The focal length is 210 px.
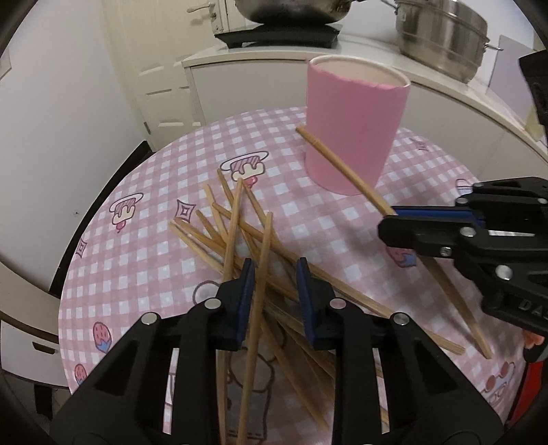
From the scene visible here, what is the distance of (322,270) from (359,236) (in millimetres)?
45

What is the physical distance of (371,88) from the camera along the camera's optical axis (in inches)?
4.14

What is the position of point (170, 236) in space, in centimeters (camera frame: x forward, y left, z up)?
(17.6, 9.7, -2.3)

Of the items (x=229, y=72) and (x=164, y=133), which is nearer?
(x=229, y=72)

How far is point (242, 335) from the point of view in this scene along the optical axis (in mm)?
70

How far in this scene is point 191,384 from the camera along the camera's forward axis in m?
0.040

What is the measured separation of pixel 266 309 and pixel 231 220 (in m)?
0.079

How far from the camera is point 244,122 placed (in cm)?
27.6

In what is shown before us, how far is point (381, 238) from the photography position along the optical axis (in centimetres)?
10.4

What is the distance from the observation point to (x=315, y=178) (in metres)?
0.196

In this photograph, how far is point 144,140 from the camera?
1.383m

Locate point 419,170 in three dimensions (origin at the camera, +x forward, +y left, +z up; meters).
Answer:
(0.205, -0.168, 0.047)

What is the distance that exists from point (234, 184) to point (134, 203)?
123 mm

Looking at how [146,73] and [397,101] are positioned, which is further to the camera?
[146,73]

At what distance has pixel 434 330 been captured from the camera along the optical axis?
109 mm

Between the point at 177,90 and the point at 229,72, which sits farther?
the point at 177,90

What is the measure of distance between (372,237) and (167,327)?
15.8 centimetres
